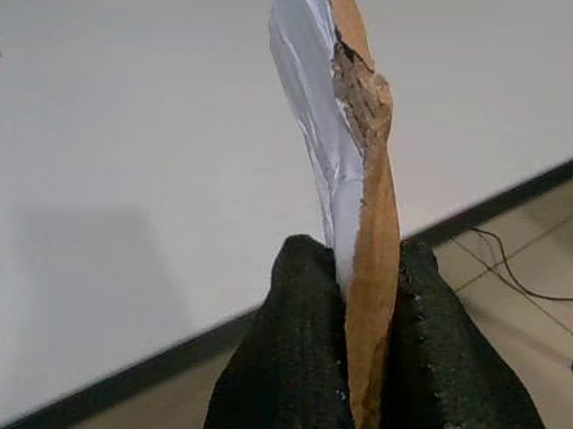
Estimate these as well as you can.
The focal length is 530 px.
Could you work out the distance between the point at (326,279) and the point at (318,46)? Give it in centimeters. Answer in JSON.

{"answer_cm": 4.3}

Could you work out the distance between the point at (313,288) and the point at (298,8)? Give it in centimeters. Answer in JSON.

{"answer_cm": 5.6}

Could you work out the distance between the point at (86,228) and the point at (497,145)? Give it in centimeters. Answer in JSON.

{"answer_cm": 17.7}

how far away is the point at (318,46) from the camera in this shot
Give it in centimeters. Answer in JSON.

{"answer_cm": 9.1}

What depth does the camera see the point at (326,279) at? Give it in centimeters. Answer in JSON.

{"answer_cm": 7.3}

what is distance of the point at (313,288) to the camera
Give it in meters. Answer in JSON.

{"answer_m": 0.070}

